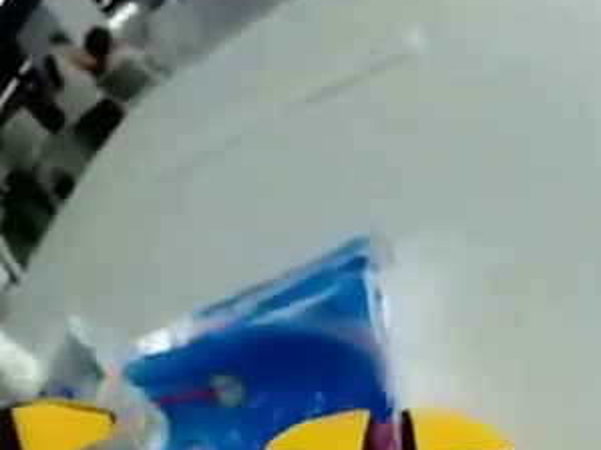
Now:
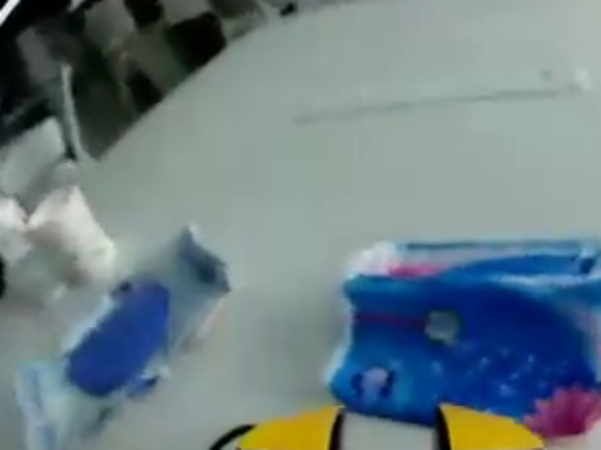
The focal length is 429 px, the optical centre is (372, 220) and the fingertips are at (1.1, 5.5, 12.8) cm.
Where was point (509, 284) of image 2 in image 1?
[267, 322]
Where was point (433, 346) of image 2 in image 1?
[228, 411]
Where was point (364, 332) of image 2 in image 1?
[178, 406]
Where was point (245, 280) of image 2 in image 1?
[120, 363]
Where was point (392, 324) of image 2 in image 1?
[190, 399]
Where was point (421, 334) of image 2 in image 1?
[215, 401]
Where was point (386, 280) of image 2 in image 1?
[166, 356]
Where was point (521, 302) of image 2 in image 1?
[286, 337]
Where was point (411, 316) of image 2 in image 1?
[201, 386]
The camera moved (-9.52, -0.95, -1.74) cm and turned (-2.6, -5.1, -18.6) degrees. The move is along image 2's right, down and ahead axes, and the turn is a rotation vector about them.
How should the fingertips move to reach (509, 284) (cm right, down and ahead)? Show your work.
Same point in image 1: (267, 322)
Lens distortion: small
Without the rotation = (267, 322) rotated by (2.6, 5.1, 18.6) degrees = (284, 269)
Parallax in x = 284 - 509 = -225 px
Pixels from centre = 284 - 372 = -88 px
Depth = (focal length * move right - pixels from centre * move ahead) / parallax = (429 * (-9.52) - (-88) * (-1.74)) / (-225) = (-4084.08 - 153.12) / (-225) = -4237.2 / (-225) = 18.8 cm
Right of the camera ~ 6.3 cm
Down from the camera ~ 2.9 cm
Offset = (right, down, depth) - fingertips = (6.3, 2.9, 18.8) - (1.1, 5.5, 12.8) = (5.2, -2.6, 6.0) cm
Between the fingers? no
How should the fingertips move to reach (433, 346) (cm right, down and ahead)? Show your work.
Same point in image 1: (228, 411)
Lens distortion: too large to triangulate
Depth by eye ~ 19.5 cm
Right of the camera ~ 2.8 cm
Down from the camera ~ 6.0 cm
Offset = (right, down, depth) - fingertips = (2.8, 6.0, 19.5) - (1.1, 5.5, 12.8) = (1.7, 0.5, 6.7) cm
Between the fingers? no
